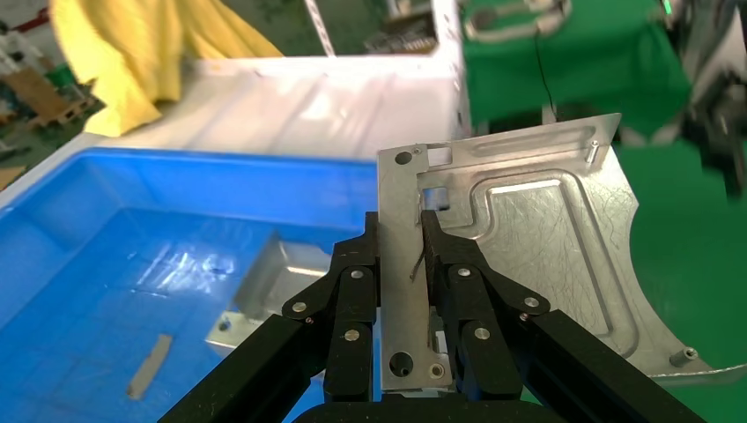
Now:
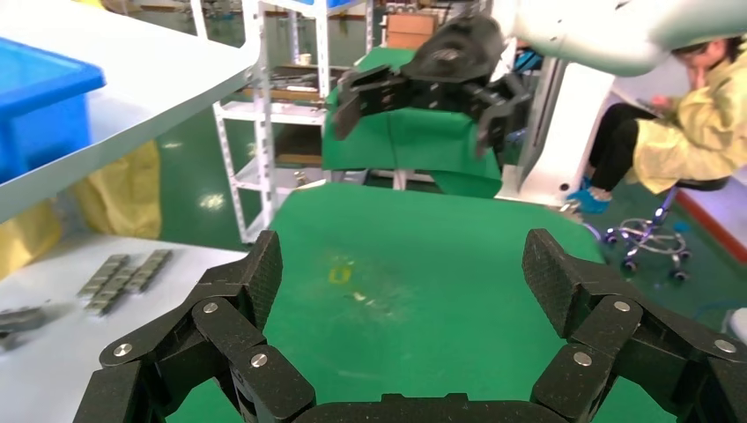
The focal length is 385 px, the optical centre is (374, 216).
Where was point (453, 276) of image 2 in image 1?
out of view
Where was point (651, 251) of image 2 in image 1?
out of view
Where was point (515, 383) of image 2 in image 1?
out of view
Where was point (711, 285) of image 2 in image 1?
out of view
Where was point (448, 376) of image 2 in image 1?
out of view
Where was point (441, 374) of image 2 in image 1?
out of view
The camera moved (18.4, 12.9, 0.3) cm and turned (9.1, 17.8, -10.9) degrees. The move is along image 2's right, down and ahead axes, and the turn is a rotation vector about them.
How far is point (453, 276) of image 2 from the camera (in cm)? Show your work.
In image 1: out of view, so can't triangulate
Depth by eye ≈ 60.6 cm
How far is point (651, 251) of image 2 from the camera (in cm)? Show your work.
In image 1: out of view, so can't triangulate
Depth by eye ≈ 213.3 cm
